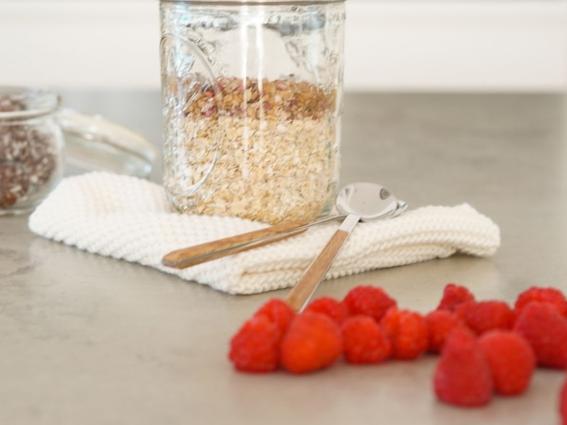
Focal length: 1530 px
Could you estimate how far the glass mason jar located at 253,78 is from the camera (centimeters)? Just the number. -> 71.0
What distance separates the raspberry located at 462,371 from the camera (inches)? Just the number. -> 21.4
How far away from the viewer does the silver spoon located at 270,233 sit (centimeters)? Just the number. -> 66.7
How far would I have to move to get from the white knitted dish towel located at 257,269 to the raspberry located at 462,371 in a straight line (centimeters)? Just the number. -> 13.7
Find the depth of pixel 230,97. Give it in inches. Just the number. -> 27.9
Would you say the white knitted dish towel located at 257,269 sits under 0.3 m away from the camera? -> no
